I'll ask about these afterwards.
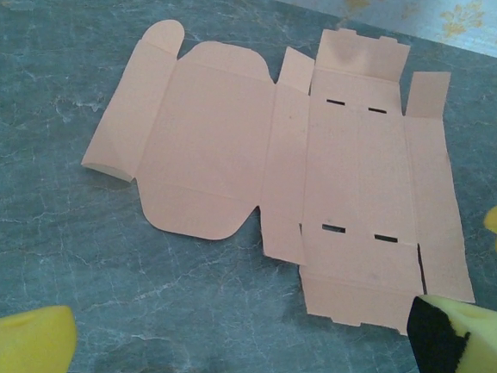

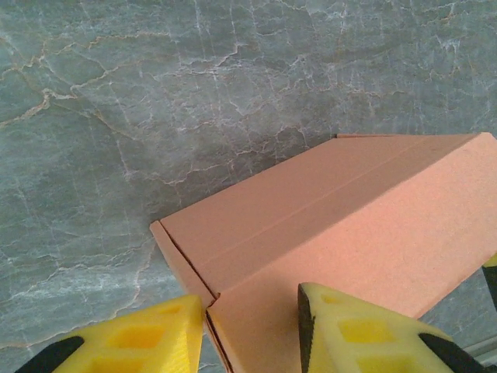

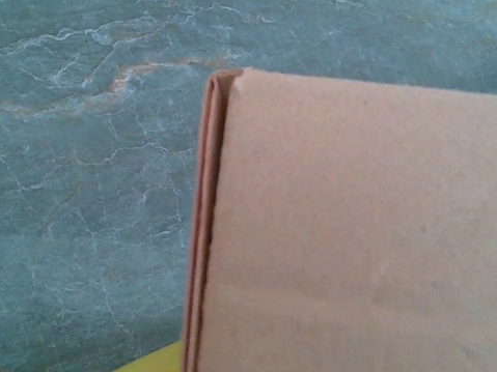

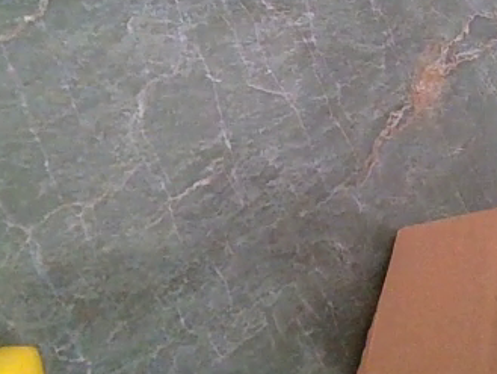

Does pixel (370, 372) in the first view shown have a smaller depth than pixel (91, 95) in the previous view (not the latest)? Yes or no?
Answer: no
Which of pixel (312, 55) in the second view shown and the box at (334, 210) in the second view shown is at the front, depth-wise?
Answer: the box at (334, 210) in the second view shown
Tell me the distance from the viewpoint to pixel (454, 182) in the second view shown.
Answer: around 5 inches
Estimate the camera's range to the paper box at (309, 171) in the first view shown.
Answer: around 12 inches
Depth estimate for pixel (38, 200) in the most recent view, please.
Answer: around 4 inches
